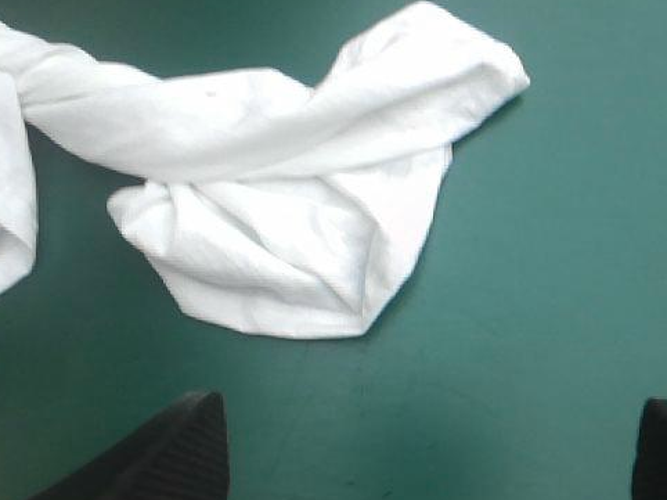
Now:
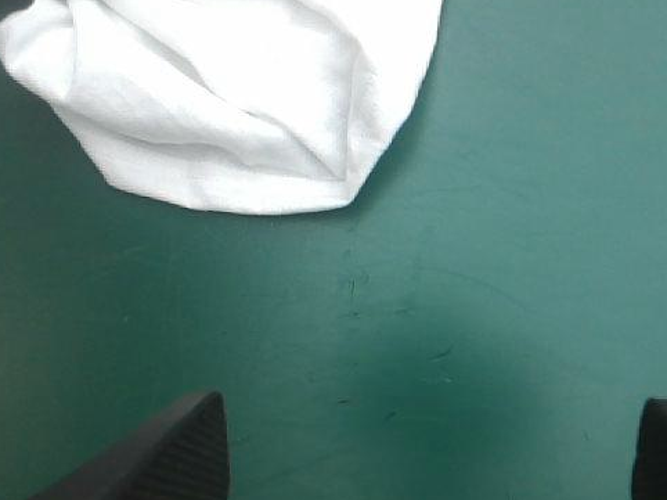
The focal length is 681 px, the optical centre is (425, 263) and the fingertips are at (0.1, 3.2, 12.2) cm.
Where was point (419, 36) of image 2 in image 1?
[421, 214]
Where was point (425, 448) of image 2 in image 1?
out of view
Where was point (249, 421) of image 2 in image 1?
[274, 497]
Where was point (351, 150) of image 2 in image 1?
[367, 295]
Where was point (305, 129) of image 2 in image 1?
[333, 277]
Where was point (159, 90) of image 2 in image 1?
[231, 250]
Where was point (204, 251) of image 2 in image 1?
[250, 364]
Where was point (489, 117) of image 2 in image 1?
[469, 272]
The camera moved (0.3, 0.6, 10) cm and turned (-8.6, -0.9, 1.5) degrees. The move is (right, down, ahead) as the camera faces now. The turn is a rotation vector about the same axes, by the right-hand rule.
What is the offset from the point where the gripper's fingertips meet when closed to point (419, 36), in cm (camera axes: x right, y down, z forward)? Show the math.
Same point in image 1: (421, 214)
Lens distortion: small
Corrected for the turn = (421, 214) rotated by (8.6, 0.9, -1.5) degrees = (429, 109)
Parallax in y = 109 - 36 = 73 px
Pixels from centre = 109 - 263 = -154 px
Depth = (focal length * move down - pixels from centre * move ahead) / parallax = (681 * 0.6 - (-154) * 10) / 73 = (408.6 - (-1540)) / 73 = 1948.6 / 73 = 26.7 cm
Right of the camera = (x - centre x) * depth / focal length = (419 - 425) * 26.7 / 681 = -0.2 cm
Down from the camera = (y - centre y) * depth / focal length = (36 - 263) * 26.7 / 681 = -8.9 cm
Offset = (right, down, depth) - fingertips = (-0.2, -8.9, 26.7) - (0.1, 3.2, 12.2) = (-0.3, -12.1, 14.5) cm
If I closed now, would that point be between the fingertips? no
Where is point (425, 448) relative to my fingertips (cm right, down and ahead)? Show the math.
Same point in image 1: out of view, so can't triangulate
Depth by eye ≈ 26.7 cm
Right of the camera = (x - centre x) * depth / focal length = (425 - 425) * 26.7 / 681 = 0.0 cm
Down from the camera = (y - centre y) * depth / focal length = (448 - 263) * 26.7 / 681 = 7.3 cm
Offset = (right, down, depth) - fingertips = (0.0, 7.3, 26.7) - (0.1, 3.2, 12.2) = (-0.1, 4.1, 14.5) cm
If I closed now, would that point be between the fingertips? no
